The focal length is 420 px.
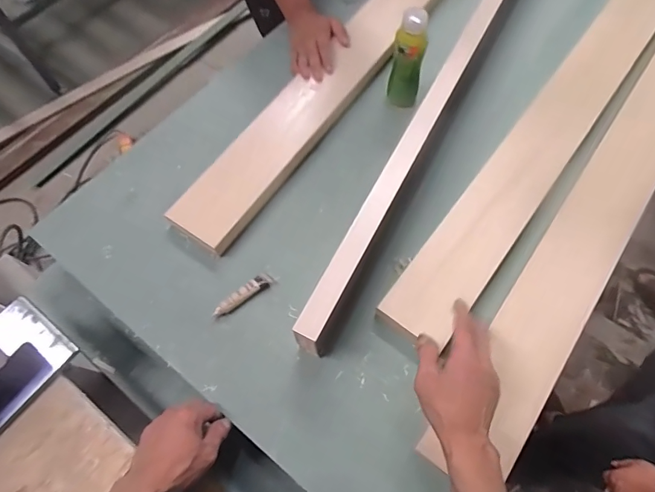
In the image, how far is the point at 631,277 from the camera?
1.566 meters

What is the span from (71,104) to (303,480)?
196.7cm

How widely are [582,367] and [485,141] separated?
107.7 centimetres

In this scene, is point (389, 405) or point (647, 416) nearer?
point (389, 405)

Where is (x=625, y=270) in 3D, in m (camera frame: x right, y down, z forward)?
(1.133, 0.093, 1.577)

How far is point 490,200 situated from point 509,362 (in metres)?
0.255

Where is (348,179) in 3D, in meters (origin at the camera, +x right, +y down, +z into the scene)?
(0.036, -0.118, 0.740)

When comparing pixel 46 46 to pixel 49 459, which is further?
pixel 46 46

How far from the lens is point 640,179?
700mm

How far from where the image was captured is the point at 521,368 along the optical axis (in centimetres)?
57.3

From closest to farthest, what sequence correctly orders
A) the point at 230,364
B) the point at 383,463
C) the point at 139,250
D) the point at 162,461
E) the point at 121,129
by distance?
the point at 162,461 → the point at 383,463 → the point at 230,364 → the point at 139,250 → the point at 121,129

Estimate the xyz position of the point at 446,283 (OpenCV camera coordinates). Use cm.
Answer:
(18.1, 5.7, 63.2)

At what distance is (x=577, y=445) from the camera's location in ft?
4.257

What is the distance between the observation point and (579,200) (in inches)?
27.20

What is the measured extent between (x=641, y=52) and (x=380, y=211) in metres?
0.689

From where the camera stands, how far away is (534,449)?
1360 millimetres

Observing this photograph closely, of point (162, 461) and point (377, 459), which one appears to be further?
point (377, 459)

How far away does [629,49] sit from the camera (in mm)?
831

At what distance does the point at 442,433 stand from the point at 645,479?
1.416ft

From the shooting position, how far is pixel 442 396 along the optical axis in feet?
1.519

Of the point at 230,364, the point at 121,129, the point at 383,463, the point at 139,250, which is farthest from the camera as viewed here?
the point at 121,129

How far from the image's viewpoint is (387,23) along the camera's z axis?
0.879 metres

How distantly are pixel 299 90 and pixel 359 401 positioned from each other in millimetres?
561
